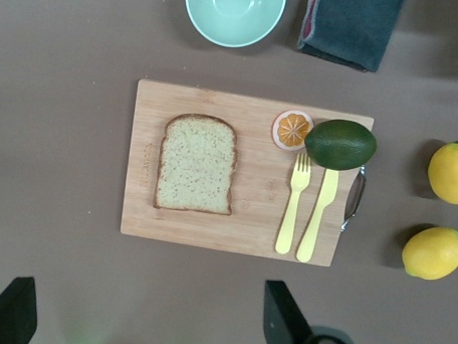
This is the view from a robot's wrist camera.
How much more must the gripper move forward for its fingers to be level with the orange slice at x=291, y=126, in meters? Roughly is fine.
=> Approximately 0.38 meters
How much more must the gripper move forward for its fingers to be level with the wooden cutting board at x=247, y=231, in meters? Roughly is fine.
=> Approximately 0.41 meters
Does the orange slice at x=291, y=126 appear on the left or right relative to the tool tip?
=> Right
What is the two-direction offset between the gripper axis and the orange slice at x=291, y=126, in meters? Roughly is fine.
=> 0.17 meters right / 0.05 meters up
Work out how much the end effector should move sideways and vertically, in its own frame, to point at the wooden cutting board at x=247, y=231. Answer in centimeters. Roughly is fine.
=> 12 centimeters right / 12 centimeters down
